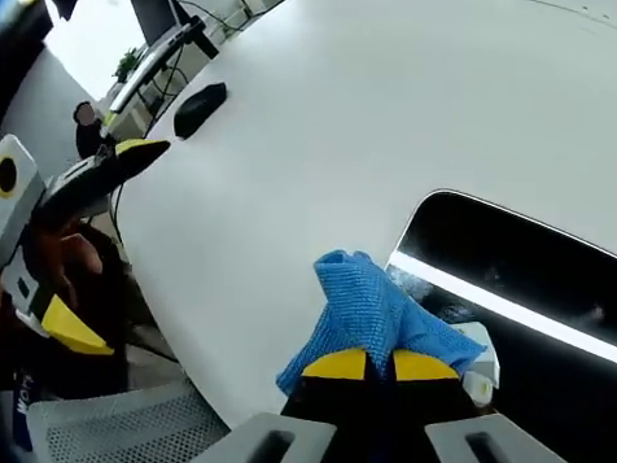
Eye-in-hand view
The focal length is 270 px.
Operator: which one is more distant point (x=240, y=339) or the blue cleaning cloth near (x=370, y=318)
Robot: point (x=240, y=339)
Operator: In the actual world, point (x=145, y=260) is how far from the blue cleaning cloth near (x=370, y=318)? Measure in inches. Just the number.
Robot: 11.8
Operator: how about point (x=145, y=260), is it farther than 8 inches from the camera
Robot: yes
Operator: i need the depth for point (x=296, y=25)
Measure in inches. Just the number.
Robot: 15.8
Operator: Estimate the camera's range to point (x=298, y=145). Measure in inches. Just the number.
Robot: 9.0
